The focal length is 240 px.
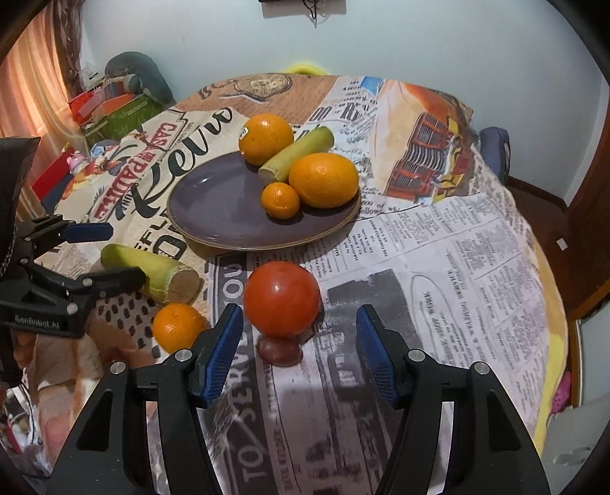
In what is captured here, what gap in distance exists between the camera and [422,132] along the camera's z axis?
0.287 meters

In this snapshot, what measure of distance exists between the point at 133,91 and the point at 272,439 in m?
1.736

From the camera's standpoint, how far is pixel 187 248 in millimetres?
206

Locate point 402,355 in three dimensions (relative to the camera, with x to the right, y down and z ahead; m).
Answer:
(0.038, 0.038, 0.075)

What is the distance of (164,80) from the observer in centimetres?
100.6

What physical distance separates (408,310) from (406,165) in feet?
0.611

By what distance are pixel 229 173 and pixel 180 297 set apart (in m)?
0.166

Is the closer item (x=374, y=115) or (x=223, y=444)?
(x=223, y=444)

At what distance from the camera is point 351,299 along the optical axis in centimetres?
16.6

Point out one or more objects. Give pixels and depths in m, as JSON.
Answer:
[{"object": "small mandarin", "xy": [280, 200], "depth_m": 0.192}, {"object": "longer green stalk", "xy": [153, 272], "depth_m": 0.151}, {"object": "red pomegranate", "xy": [282, 299], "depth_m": 0.129}, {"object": "purple plate", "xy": [214, 206], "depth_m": 0.227}, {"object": "printed newspaper-style cloth", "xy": [439, 267], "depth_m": 0.170}, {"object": "small dark red fruit", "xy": [280, 350], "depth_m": 0.136}]

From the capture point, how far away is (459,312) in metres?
0.146

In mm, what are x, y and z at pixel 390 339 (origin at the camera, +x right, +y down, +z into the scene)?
(37, 35, 85)

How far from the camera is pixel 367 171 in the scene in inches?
10.05

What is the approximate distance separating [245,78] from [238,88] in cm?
6.9

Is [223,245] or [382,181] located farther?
[382,181]

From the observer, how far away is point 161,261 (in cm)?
16.0

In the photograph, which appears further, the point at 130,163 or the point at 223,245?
the point at 130,163

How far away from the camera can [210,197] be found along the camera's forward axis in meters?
0.237
